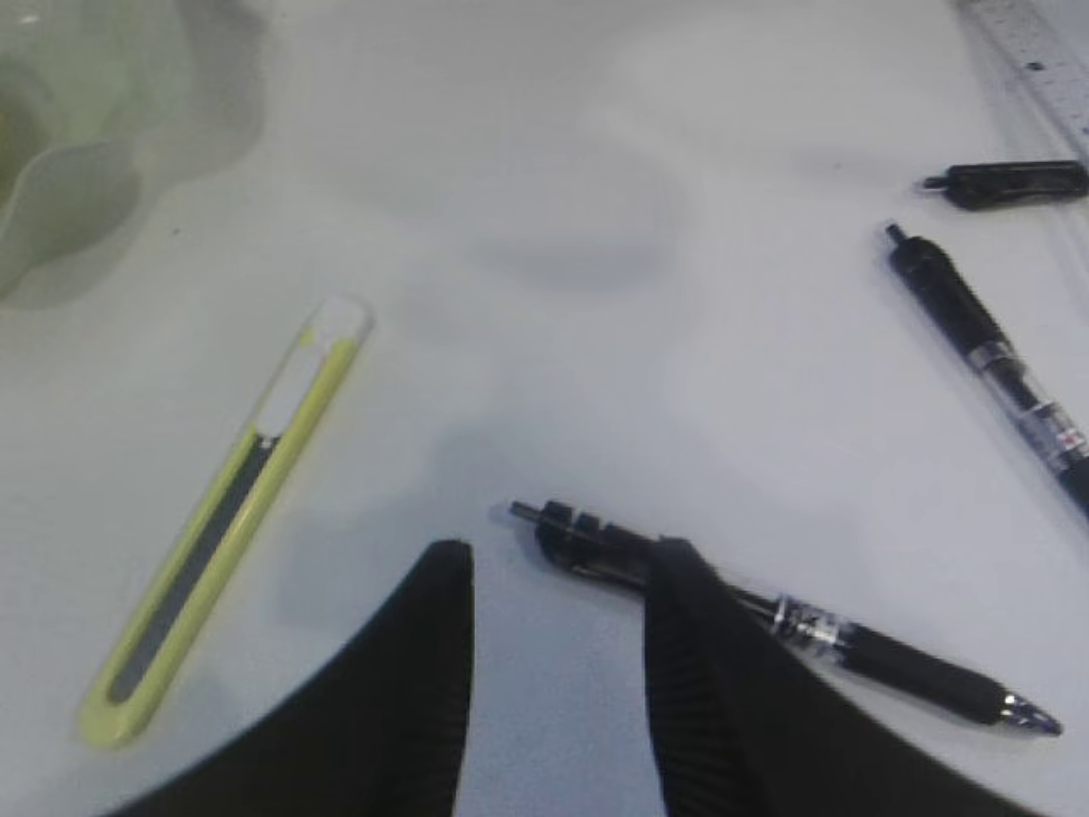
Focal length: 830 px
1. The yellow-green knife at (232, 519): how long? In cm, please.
I'd guess 13.4 cm.
